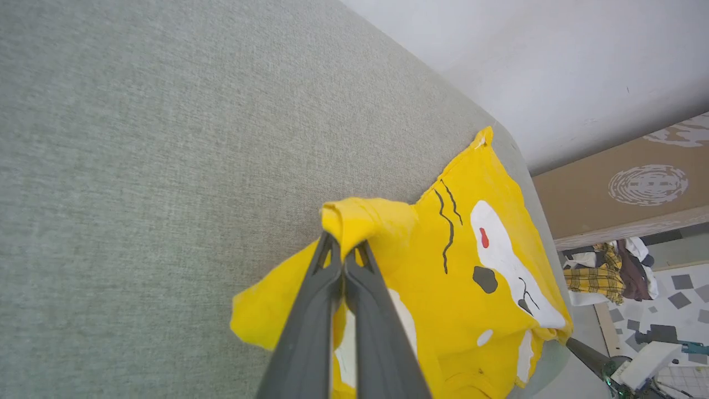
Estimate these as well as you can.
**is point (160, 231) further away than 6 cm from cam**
yep

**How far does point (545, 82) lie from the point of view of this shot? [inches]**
26.0 in

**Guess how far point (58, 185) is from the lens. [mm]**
108 mm

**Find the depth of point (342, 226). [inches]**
3.7 in

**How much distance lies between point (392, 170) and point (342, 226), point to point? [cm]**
15.8 cm

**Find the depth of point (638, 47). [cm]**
57.2 cm

